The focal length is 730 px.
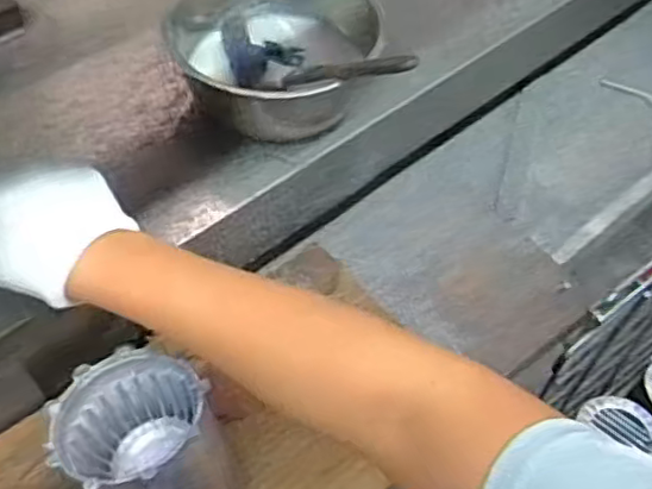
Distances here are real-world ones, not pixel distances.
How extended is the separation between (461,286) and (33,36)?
25.98 inches

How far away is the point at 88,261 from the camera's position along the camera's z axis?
0.434 m

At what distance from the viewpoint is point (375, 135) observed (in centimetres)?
70.7

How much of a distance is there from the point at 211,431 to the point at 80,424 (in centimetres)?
8.4

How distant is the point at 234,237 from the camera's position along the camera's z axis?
63.7cm

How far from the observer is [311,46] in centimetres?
70.6

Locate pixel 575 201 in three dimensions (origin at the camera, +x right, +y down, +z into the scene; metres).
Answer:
(0.276, -0.047, 0.799)

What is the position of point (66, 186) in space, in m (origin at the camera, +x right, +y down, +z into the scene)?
(-0.164, -0.036, 0.464)

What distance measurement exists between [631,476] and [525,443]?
0.047 meters

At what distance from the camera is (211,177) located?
635mm

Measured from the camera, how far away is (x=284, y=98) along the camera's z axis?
631 mm

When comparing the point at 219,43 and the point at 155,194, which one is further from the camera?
the point at 219,43

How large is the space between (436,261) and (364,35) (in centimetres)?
22.2

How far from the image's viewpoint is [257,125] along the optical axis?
2.112 feet

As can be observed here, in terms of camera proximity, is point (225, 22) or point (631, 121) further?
point (631, 121)

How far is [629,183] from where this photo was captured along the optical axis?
781 mm

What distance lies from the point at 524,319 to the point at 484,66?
1.197 ft

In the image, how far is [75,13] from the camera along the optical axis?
97.8 cm

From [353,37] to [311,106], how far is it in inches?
3.85

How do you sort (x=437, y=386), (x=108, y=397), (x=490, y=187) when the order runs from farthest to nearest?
(x=490, y=187) > (x=108, y=397) > (x=437, y=386)

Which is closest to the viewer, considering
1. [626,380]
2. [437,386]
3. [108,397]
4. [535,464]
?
[535,464]

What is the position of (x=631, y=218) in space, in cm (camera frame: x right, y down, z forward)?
(27.9, -2.4, 65.9)
